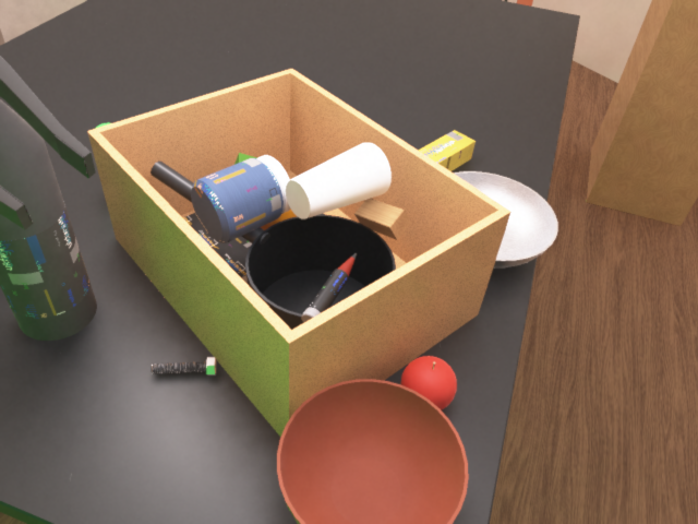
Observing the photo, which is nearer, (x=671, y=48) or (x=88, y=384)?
(x=88, y=384)

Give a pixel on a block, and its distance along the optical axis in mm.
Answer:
[383, 218], 697 mm

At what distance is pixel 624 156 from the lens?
211.2 cm

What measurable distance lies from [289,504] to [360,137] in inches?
18.48

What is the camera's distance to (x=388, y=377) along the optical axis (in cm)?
69.2

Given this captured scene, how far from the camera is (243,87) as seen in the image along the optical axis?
813 millimetres

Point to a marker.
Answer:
(329, 290)

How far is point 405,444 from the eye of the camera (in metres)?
0.613

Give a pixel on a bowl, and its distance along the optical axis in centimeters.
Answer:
(371,457), 61.3 centimeters

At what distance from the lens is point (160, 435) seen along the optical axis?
2.033ft

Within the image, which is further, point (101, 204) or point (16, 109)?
point (101, 204)

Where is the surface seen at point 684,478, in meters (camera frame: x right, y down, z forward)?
(0.825, 0.532, 1.478)

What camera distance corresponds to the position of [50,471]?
58.4cm

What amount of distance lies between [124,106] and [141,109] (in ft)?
0.105

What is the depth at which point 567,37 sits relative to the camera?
1.446 meters

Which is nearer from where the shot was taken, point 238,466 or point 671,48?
point 238,466

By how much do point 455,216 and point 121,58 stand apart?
0.847m

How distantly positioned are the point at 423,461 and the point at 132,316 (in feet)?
1.268

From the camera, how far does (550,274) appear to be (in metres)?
1.977

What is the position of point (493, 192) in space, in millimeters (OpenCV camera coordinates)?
(221, -106, 919)

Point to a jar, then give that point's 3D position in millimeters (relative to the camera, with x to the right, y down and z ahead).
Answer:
(240, 198), at (-120, -71, 666)
